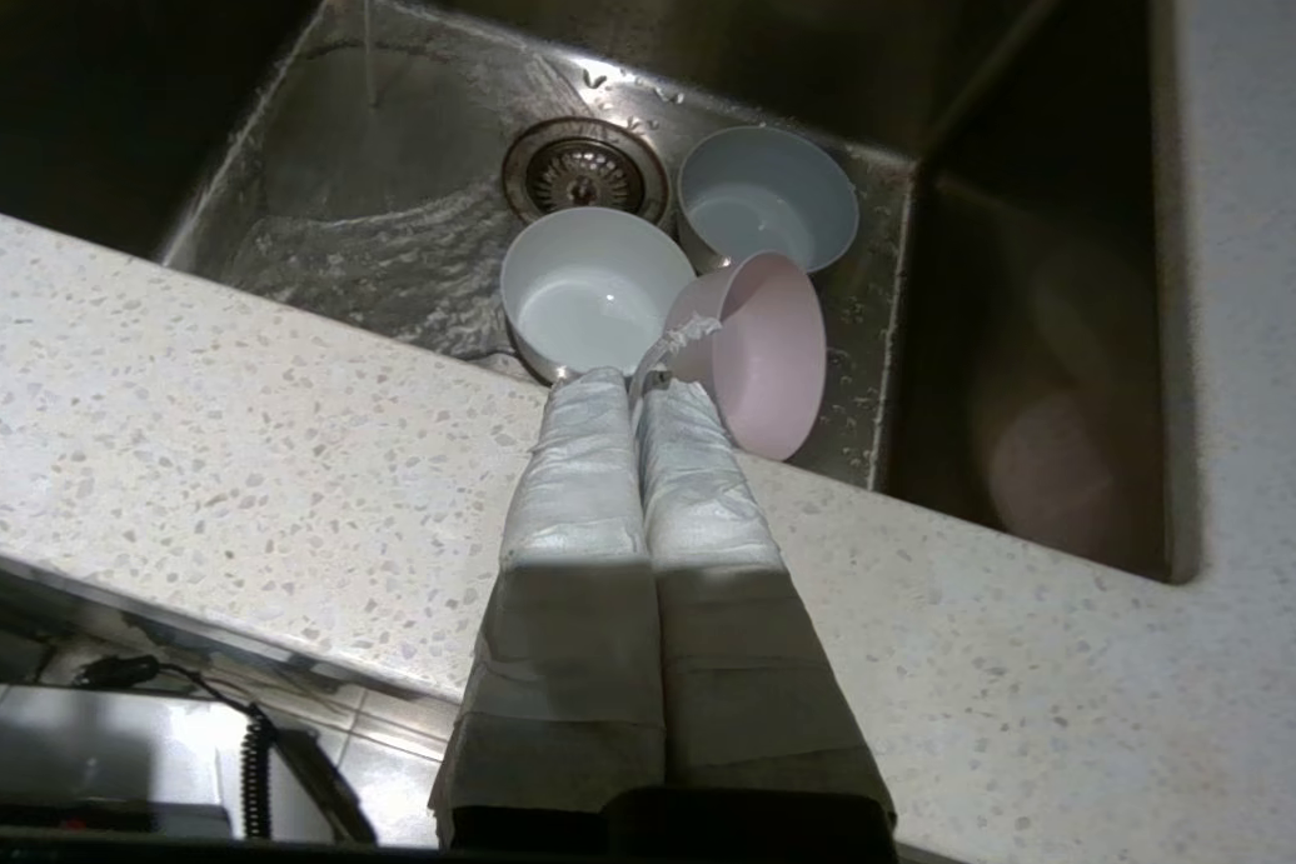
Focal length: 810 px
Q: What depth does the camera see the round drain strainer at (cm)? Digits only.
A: 58.2
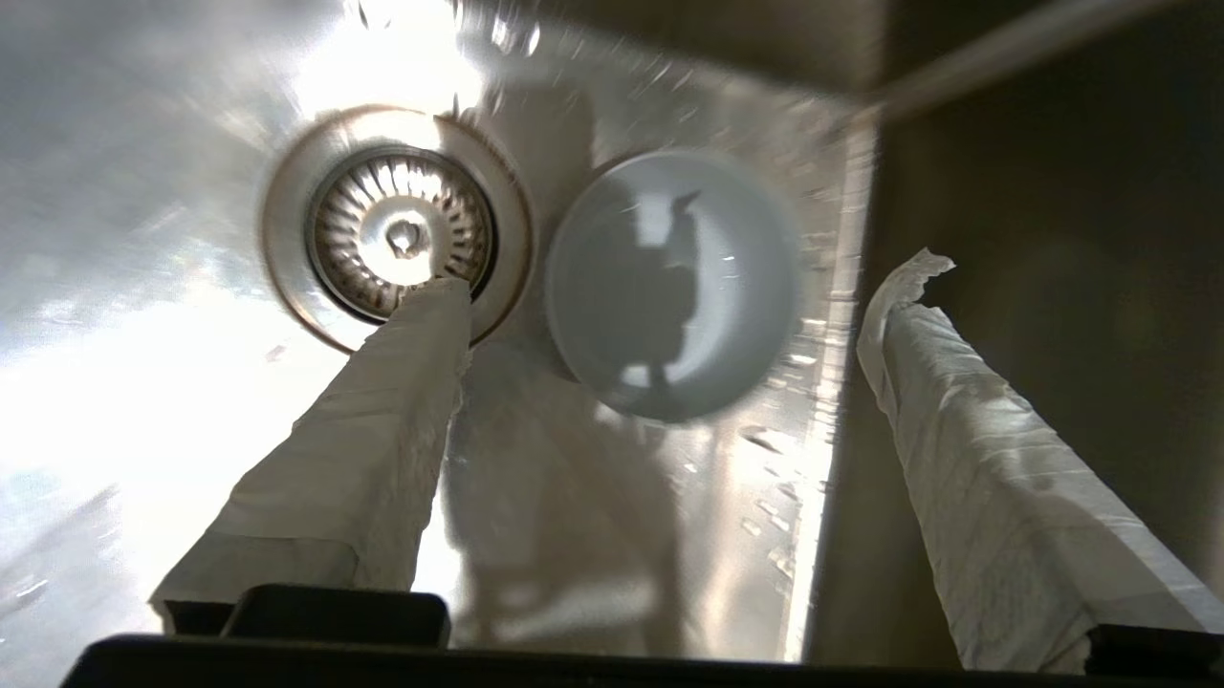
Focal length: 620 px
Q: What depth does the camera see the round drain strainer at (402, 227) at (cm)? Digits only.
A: 29.4
